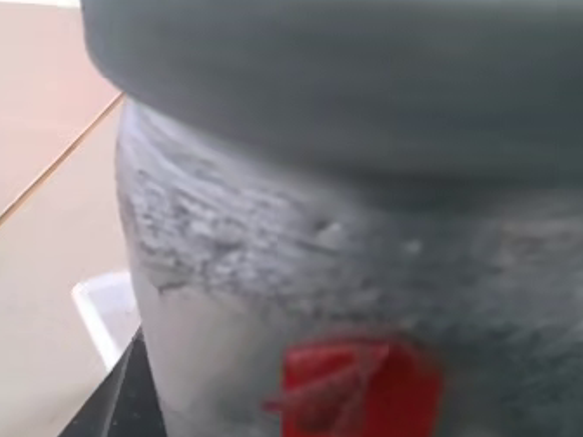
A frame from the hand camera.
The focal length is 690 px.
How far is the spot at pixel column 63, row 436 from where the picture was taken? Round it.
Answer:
0.07 meters.
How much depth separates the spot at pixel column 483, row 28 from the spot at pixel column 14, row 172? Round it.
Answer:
0.37 meters.
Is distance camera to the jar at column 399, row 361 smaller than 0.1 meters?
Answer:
Yes.
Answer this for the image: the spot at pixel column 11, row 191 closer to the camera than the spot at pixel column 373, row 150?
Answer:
No.
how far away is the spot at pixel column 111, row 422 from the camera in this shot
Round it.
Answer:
0.07 meters.
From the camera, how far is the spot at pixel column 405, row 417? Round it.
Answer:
0.06 meters.
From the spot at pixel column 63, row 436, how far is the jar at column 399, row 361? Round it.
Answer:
0.03 meters.
